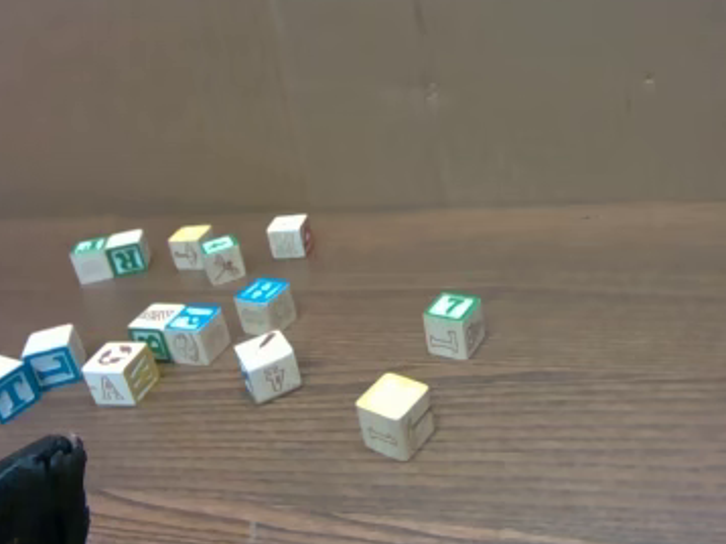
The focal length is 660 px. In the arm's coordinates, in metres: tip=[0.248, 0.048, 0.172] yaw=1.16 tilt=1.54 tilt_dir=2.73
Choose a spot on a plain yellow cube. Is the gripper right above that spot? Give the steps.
Plain yellow cube: pixel (394, 415)
Spot straight below the gripper: below the image
Error right in the image ≈ -0.042 m
Error up in the image ≈ 0.196 m
Image right, in the arm's axes = (cos(yaw), sin(yaw)) = (cos(1.16), sin(1.16)) = (0.399, 0.917)
Image up, in the arm's axes = (-sin(yaw), cos(yaw)) = (-0.917, 0.399)
Move = error right × image right + error up × image up = -0.042 × (0.399, 0.917) + 0.196 × (-0.917, 0.399) = (-0.196, 0.040) m
Target = tip + move = (0.248, 0.048) + (-0.196, 0.040) = (0.052, 0.088) m
Length of the move = √((-0.196)² + 0.040²) = 0.200 m
Lined up (within 0.02 m)? 0.200 ≥ 0.02, so no
